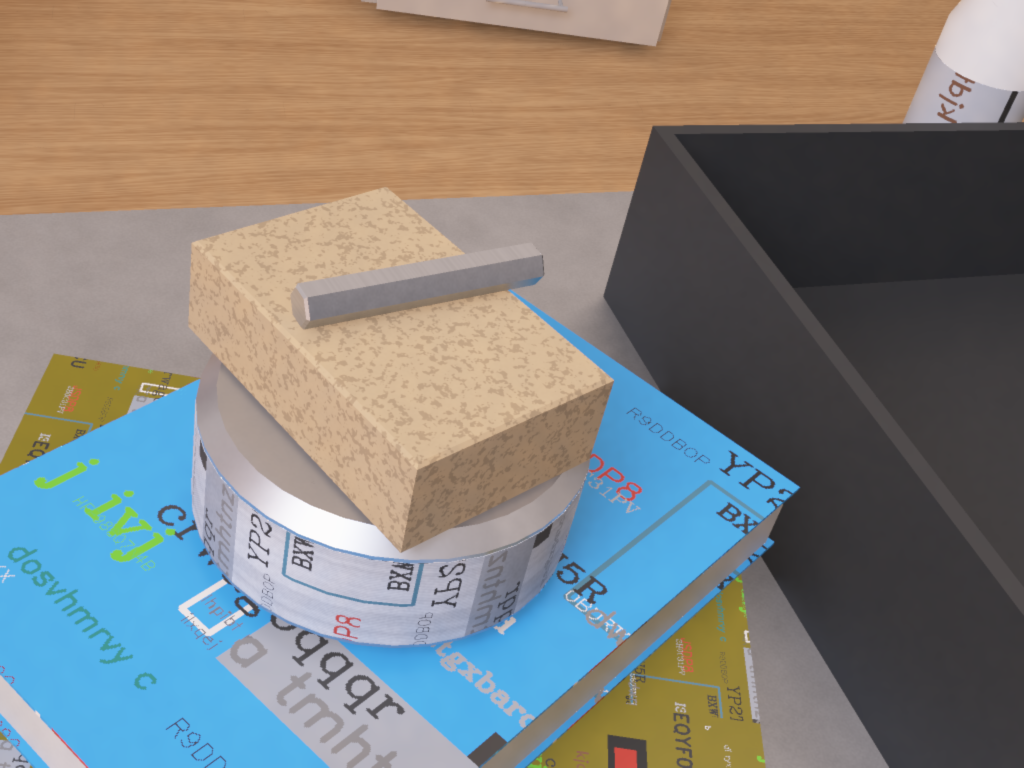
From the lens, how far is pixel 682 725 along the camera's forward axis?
30.1cm

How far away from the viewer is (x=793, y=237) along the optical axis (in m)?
0.513

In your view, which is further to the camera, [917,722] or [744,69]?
[744,69]

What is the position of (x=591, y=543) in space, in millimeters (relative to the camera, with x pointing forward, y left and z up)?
(309, -19, -37)

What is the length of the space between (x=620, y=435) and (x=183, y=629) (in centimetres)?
12.4

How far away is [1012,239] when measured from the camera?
0.557m

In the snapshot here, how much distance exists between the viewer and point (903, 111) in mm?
2617

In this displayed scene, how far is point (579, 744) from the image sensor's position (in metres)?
0.292

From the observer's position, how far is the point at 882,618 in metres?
0.362

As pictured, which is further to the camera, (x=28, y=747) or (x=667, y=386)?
(x=667, y=386)

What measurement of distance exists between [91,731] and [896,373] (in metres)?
0.345

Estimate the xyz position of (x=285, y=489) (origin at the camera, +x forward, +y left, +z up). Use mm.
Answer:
(255, 44, -20)

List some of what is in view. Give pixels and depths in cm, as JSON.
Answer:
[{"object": "box", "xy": [399, 379], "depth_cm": 25.0}]

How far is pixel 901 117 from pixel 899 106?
47mm

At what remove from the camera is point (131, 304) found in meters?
0.452

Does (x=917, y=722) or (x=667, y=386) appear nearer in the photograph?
(x=917, y=722)

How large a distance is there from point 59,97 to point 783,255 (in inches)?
71.02

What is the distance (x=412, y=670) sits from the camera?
272 millimetres
